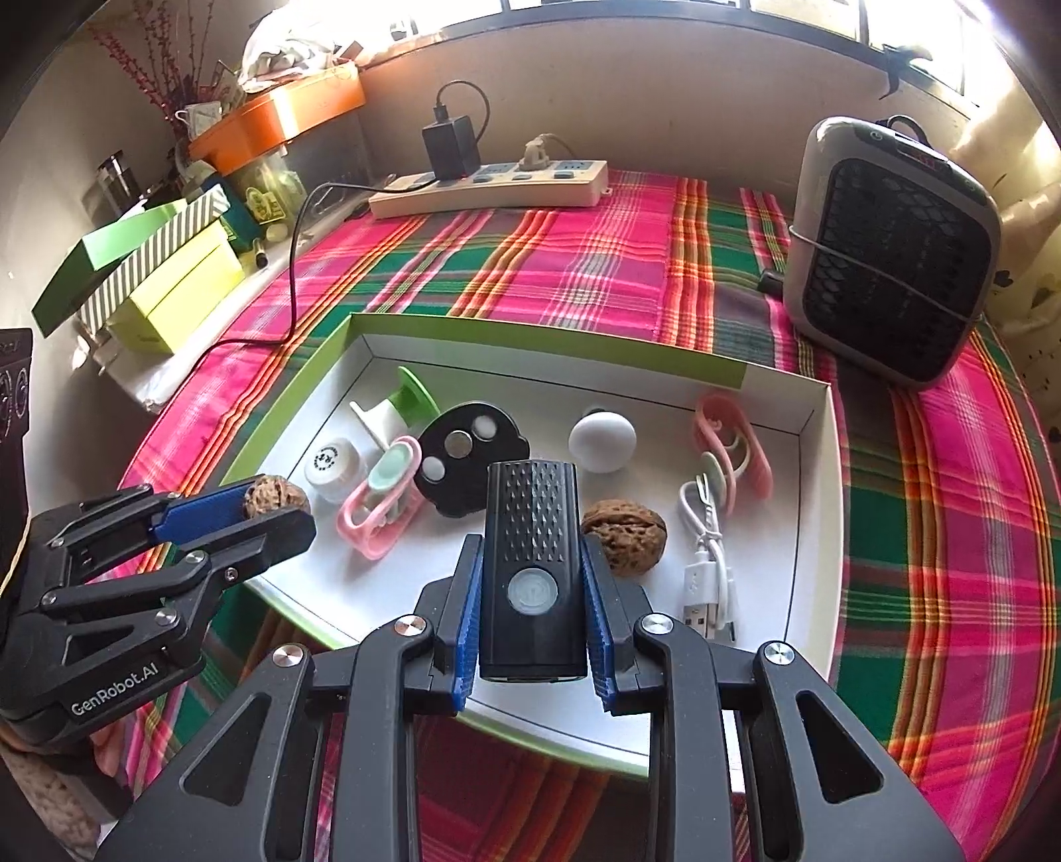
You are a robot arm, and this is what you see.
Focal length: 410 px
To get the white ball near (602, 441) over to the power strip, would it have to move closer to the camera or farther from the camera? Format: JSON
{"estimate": "farther"}
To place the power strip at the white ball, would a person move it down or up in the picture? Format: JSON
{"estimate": "down"}
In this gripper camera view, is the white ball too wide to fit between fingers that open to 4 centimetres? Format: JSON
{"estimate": false}
